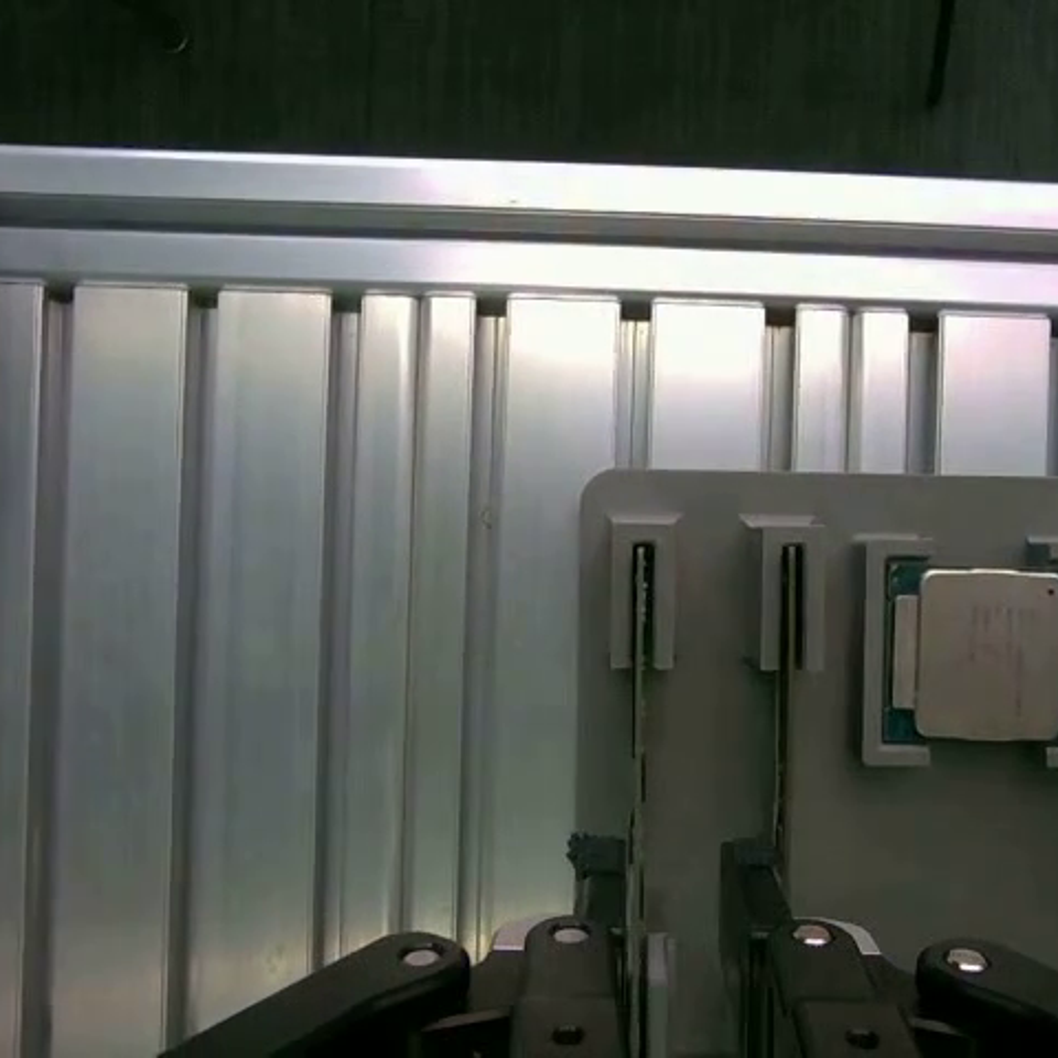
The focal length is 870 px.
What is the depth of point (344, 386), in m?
0.24
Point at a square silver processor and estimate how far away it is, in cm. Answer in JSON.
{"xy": [992, 627], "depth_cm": 21.8}
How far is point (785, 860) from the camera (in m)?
0.23
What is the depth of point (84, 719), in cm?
23.5
